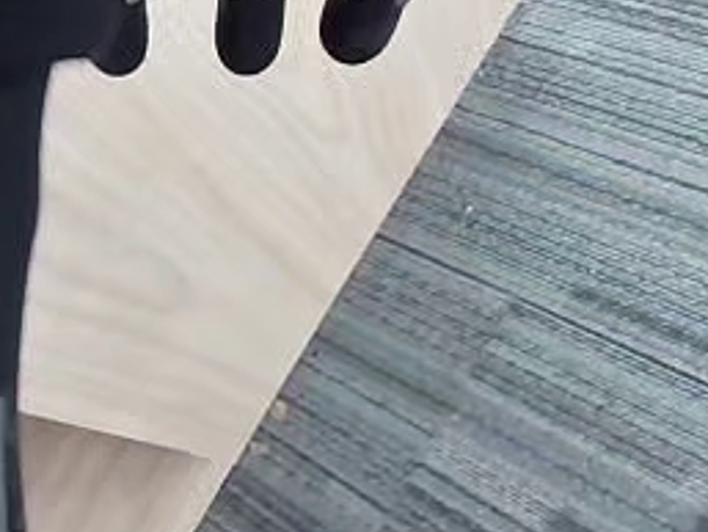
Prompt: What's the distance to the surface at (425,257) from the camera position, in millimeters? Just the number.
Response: 666

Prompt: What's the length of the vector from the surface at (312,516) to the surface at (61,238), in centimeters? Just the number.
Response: 36.3

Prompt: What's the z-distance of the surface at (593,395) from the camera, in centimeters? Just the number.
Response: 61.2

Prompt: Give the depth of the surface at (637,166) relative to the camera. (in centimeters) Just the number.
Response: 64.9

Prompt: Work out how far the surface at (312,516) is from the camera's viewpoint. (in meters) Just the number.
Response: 0.627

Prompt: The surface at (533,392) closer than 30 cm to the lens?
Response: No.

